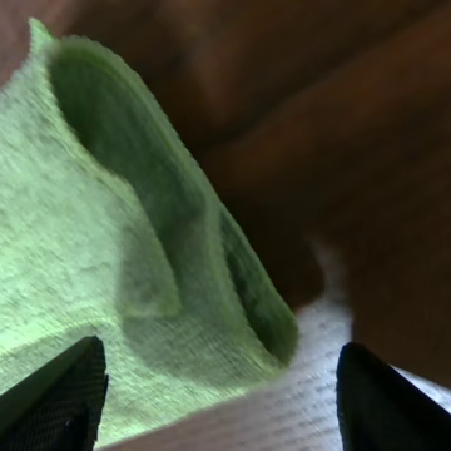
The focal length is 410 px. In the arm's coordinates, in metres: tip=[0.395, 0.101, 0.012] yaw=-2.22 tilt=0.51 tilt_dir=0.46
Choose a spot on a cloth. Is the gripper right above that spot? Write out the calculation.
Cloth: at (64, 238)
Spot straight below the gripper: (228, 363)
Error right in the picture ≈ -0.053 m
Error up in the picture ≈ 0.025 m
Picture right, in the arm's axes = (cos(yaw), sin(yaw)) = (cos(-2.22), sin(-2.22)) = (-0.605, -0.797)
Picture up, in the arm's axes = (-sin(yaw), cos(yaw)) = (0.797, -0.605)
Move = error right × picture right + error up × picture up = -0.053 × (-0.605, -0.797) + 0.025 × (0.797, -0.605) = (0.052, 0.027) m
Goal = tip + move = (0.395, 0.101) + (0.052, 0.027) = (0.447, 0.128) m
Distance to move = √(0.052² + 0.027²) = 0.059 m
Lined up (within 0.02 m)? 0.059 ≥ 0.02, so no
